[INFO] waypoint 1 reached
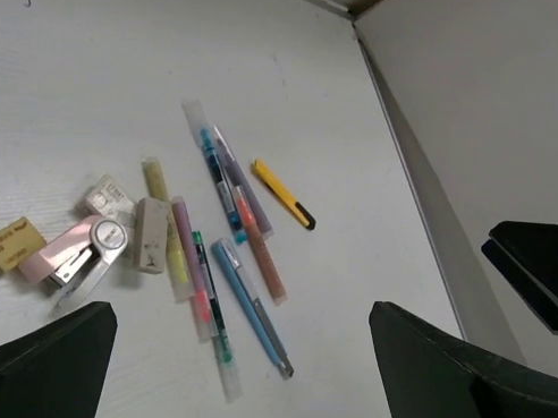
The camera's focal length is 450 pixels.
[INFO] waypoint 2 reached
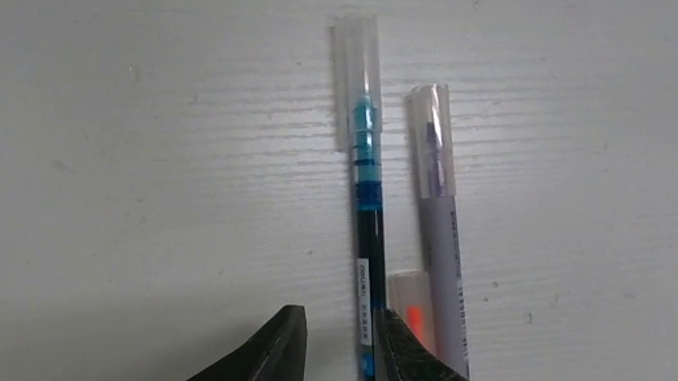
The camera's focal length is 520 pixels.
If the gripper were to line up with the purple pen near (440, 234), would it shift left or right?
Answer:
right
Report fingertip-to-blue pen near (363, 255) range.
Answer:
approx. 3.4 centimetres
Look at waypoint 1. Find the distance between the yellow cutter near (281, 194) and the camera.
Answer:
approx. 46.8 centimetres
